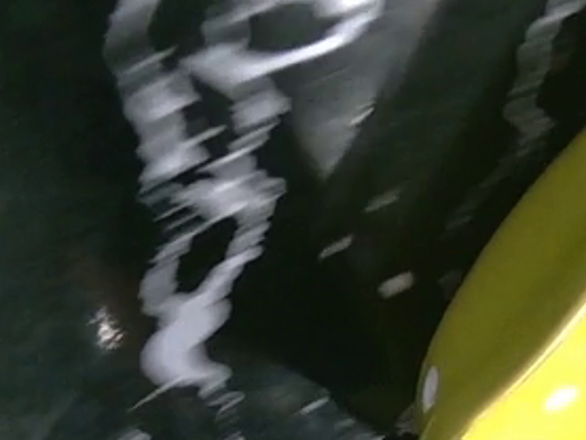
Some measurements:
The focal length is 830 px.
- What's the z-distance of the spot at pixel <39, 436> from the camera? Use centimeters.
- 12.1 centimeters
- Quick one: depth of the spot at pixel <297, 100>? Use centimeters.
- 9.2 centimeters
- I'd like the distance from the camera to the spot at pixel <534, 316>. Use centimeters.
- 10.1 centimeters
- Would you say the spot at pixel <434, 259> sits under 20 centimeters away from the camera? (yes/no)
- yes
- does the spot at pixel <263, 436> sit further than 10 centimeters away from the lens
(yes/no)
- yes
